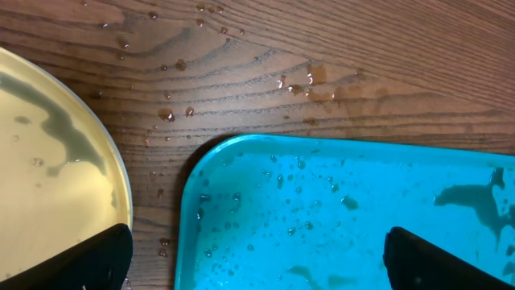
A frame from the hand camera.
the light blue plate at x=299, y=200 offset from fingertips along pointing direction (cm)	9.7
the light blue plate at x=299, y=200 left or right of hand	right
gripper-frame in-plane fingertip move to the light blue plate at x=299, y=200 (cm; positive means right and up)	[3.3, -5.9]
